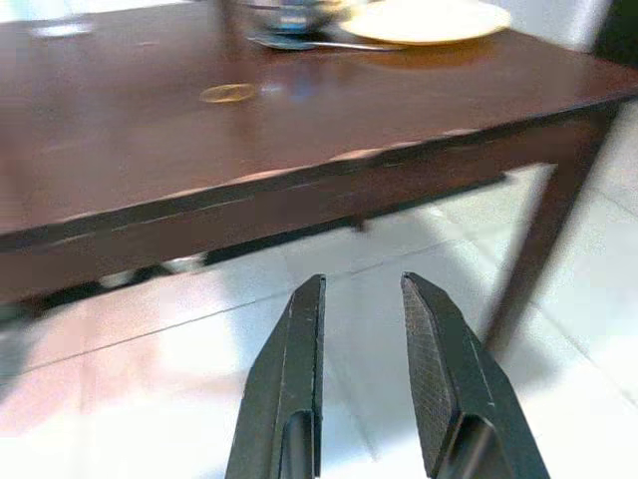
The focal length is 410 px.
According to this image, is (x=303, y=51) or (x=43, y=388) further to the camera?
(x=43, y=388)

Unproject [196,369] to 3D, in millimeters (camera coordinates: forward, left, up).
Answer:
(863, 260, -286)

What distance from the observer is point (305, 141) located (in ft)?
0.985

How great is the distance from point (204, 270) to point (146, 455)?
0.456 m

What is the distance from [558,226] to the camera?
0.478 metres

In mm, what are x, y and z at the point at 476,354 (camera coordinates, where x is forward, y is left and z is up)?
(76, -30, -23)

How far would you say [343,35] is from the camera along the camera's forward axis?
0.495 m

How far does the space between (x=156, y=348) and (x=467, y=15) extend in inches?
34.06

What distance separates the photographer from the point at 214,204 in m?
0.273

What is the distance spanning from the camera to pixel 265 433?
0.208ft

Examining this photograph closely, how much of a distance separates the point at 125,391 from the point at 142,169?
0.730 metres

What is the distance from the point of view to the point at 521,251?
528 millimetres

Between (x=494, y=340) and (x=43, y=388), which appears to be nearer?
(x=494, y=340)

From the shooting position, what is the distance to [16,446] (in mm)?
783

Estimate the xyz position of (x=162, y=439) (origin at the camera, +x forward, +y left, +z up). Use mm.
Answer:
(767, 296, -387)

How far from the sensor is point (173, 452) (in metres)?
0.752

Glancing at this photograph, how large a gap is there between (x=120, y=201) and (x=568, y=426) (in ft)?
2.749

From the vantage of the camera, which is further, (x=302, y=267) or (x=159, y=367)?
(x=302, y=267)

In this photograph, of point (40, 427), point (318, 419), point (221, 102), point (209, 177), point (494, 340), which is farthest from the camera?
point (40, 427)

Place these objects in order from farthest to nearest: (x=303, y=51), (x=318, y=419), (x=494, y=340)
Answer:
(x=494, y=340)
(x=303, y=51)
(x=318, y=419)

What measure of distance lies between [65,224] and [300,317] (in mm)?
220

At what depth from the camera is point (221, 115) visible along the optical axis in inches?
13.53

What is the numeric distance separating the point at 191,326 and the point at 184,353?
70 millimetres
